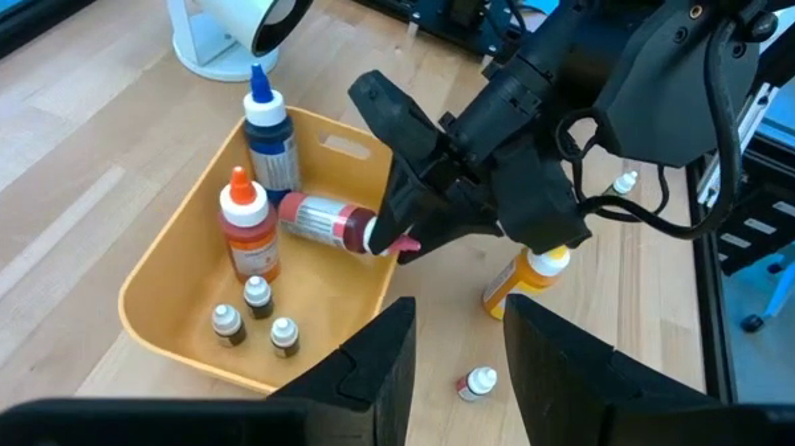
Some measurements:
Suppose the yellow bottle located at x=528, y=277 is to be moved into the orange-capped bottle located at x=248, y=216's column of the photo. Is the needed shift toward the right?
Options: no | yes
Answer:
no
Packing a shelf left to right in the order shown in the photo, does the orange-capped bottle located at x=248, y=216 go in after or before the yellow bottle located at x=528, y=277?
Options: after | before
Answer:
before
